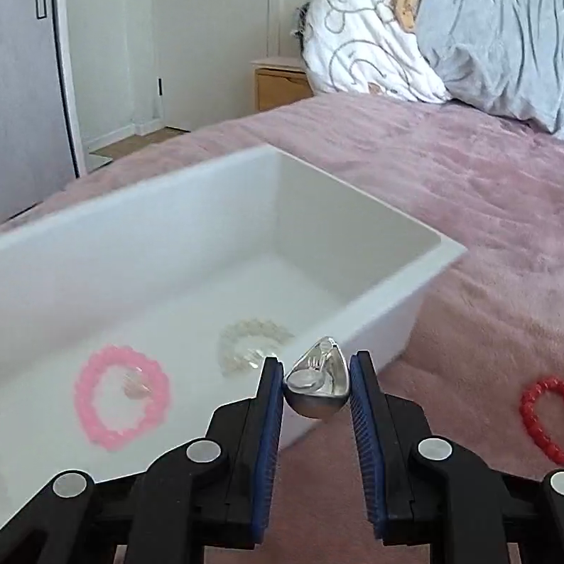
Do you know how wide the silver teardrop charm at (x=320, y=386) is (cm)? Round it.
2 cm.
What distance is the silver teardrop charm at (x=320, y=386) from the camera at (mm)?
116 mm.
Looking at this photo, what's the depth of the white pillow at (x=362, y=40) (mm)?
935 mm.
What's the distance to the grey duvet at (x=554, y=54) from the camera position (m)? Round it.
0.82 m.
